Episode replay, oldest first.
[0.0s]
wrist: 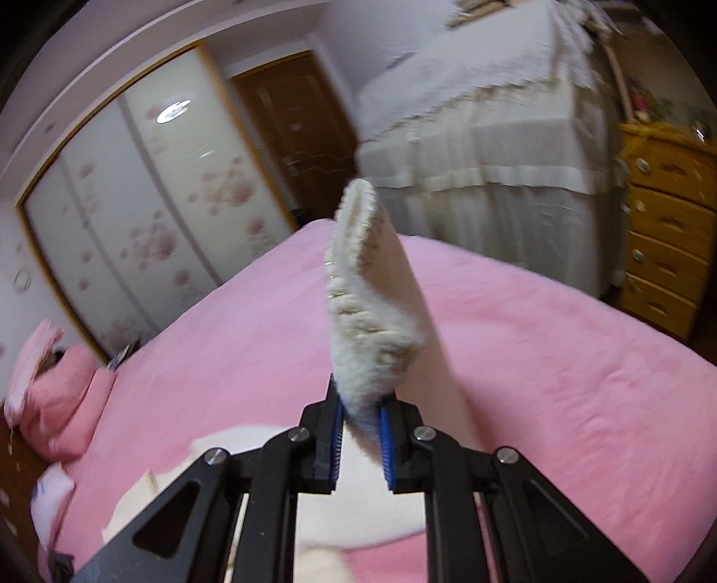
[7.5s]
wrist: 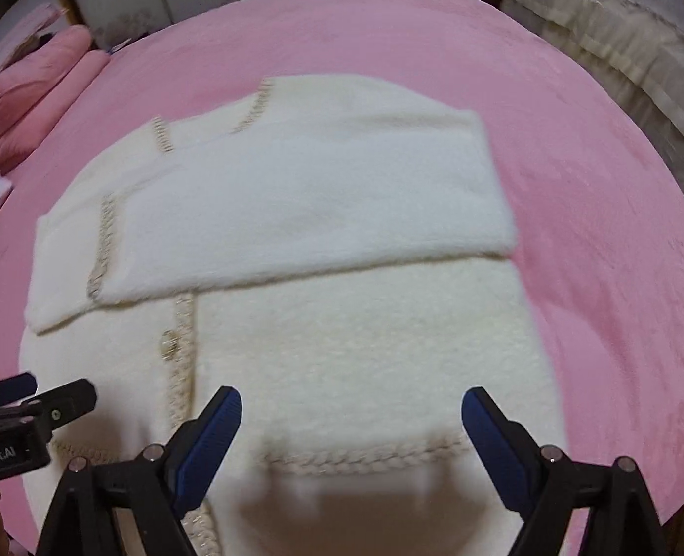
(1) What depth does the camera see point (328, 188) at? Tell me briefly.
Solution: Along the camera's viewing axis, point (328, 188) is 9.7 inches out.
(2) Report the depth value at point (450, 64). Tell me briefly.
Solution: Point (450, 64) sits 14.9 inches from the camera.
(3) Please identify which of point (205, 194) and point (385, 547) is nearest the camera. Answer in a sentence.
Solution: Comparing how far point (205, 194) and point (385, 547) are from the camera, the nearer is point (385, 547).
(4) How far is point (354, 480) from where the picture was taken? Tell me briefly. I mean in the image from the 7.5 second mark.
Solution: The scene depth at point (354, 480) is 6.1 inches.
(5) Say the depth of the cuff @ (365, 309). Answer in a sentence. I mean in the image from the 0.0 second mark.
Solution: In camera coordinates, the cuff @ (365, 309) has a depth of 3.4 inches.
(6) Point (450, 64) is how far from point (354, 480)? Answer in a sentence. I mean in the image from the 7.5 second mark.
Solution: Point (450, 64) lies at a distance from point (354, 480) of about 21.5 inches.
